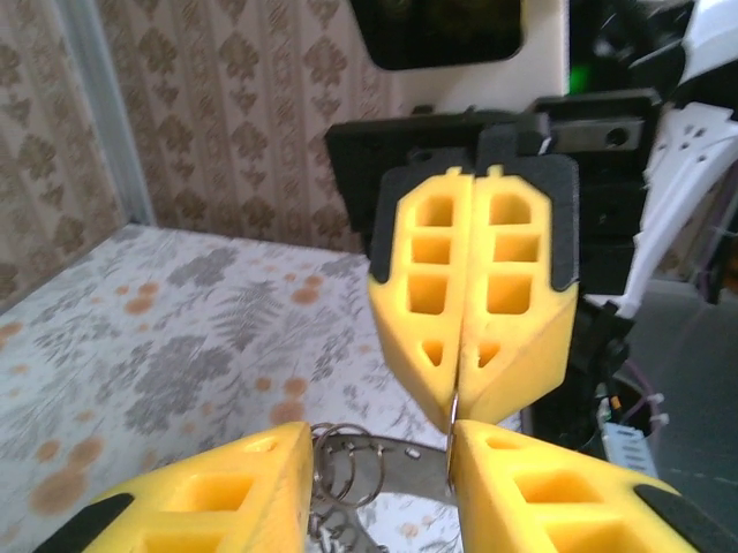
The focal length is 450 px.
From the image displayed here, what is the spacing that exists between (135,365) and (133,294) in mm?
160

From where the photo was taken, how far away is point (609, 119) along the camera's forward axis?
0.14 metres

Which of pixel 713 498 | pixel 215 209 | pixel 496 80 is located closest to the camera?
pixel 496 80

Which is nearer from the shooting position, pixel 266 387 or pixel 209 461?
pixel 209 461

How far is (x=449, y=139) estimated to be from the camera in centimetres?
13.8

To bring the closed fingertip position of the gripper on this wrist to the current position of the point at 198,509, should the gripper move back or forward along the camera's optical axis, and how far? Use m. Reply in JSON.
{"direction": "back", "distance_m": 0.022}

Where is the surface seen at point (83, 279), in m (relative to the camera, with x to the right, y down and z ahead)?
(-0.454, 0.003, 0.698)

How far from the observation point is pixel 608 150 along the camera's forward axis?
0.14m

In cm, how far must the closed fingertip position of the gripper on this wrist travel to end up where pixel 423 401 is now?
1.9

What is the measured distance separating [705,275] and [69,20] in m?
1.07

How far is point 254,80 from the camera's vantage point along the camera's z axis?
713 millimetres

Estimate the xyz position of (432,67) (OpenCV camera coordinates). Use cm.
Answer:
(1.8, -6.2, 13.2)

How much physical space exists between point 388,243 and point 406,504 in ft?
1.22

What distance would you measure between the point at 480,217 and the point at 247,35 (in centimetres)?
69.7

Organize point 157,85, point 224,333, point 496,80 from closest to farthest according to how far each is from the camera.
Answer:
point 496,80 < point 224,333 < point 157,85

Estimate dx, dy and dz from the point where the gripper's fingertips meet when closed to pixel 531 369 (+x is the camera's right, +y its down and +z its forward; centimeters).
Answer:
(3.5, -1.3, 1.0)

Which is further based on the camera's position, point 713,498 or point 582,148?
point 713,498

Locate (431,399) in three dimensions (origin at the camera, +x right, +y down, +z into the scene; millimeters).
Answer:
(13, 28, 102)

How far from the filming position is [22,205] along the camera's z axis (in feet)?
2.21

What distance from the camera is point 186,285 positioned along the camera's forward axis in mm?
694

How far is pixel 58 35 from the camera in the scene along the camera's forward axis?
0.69 m

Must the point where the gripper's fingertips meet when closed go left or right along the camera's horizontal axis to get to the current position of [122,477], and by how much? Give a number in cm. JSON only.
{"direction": "left", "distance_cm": 24.4}

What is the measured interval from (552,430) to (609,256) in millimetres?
388

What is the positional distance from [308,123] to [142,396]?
475 mm

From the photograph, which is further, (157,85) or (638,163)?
(157,85)

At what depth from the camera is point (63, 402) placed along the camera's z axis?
0.50 m

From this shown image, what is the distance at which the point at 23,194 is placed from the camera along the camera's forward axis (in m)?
0.67
